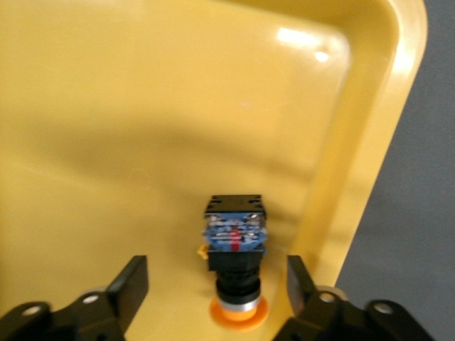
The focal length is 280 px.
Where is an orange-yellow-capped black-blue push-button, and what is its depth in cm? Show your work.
Pixel: (245, 321)
Opposite edges: (210, 314), (267, 314)
Size in the image = 267 - 210 = 57 px
True size ≈ 3.6 cm
Distance from the camera = focal length × true size / size in the image = 280 × 3.6 / 57 = 17.7 cm
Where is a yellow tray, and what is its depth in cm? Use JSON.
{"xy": [144, 108], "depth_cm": 16.7}
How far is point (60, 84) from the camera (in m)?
0.167
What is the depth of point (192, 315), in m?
0.208
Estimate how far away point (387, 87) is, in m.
0.131
